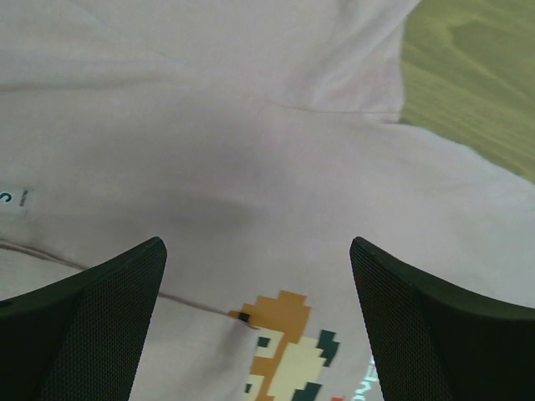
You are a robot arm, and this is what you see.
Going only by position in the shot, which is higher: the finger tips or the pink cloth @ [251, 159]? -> the pink cloth @ [251, 159]
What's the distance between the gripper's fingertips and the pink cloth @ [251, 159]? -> about 0.058 m
